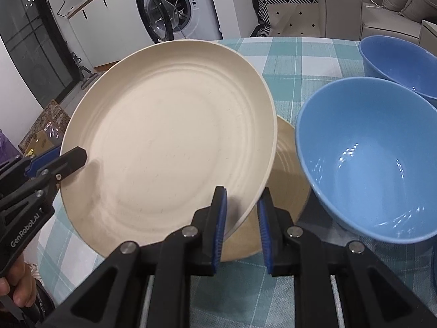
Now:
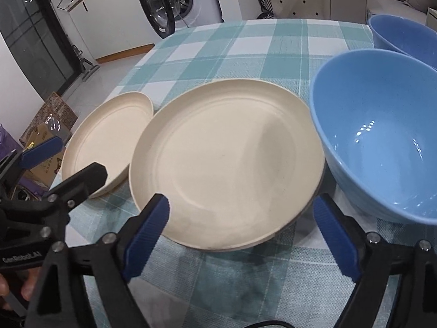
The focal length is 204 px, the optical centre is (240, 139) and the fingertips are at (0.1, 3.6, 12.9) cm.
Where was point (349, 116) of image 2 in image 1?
[335, 141]
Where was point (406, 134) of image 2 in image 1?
[390, 155]
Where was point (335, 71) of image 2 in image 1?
[323, 101]
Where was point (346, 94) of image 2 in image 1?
[332, 122]
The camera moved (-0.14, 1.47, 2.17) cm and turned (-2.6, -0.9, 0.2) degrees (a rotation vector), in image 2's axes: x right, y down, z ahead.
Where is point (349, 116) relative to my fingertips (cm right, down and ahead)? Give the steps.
Match in image 1: (335, 141)
Lens distortion: too large to triangulate
Depth by eye ≈ 17.3 cm
Right of the camera ≈ 10.4 cm
Down from the camera ≈ -2.2 cm
Offset = (right, down, depth) − fingertips = (10.4, -2.2, 17.3) − (0.1, 3.6, 12.9) = (10.3, -5.8, 4.4) cm
Between the fingers? no
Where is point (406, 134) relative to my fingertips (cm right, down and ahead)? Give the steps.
Match in image 1: (390, 155)
Lens distortion: too large to triangulate
Depth by eye ≈ 16.5 cm
Right of the camera ≈ 17.7 cm
Down from the camera ≈ -0.5 cm
Offset = (right, down, depth) − fingertips = (17.7, -0.5, 16.5) − (0.1, 3.6, 12.9) = (17.6, -4.1, 3.6) cm
Between the fingers? no
